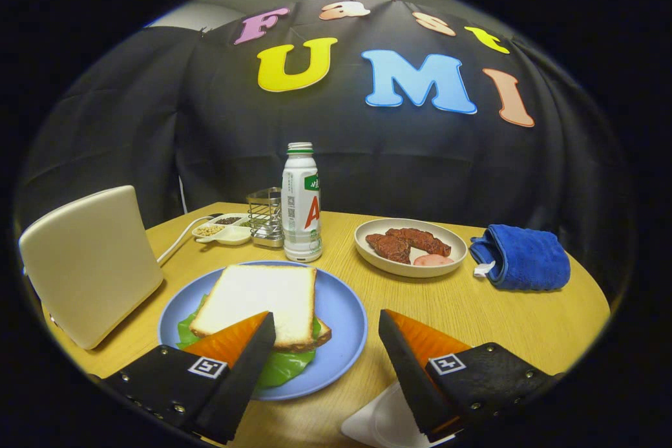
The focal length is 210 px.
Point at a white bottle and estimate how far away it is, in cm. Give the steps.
Position in the image: (302, 204)
Edges: (281, 203), (319, 201)
Size in the image = √((319 − 281)² + (203 − 201)²) = 38 px
True size ≈ 5.6 cm
Distance = focal length × true size ÷ size in the image = 210 × 5.6 ÷ 38 = 30.9 cm
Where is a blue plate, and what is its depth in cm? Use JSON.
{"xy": [345, 314], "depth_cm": 20.7}
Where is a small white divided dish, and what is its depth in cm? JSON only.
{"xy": [225, 229], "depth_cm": 41.9}
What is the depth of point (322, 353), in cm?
16.1
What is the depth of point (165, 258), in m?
0.32
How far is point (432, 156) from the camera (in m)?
0.53
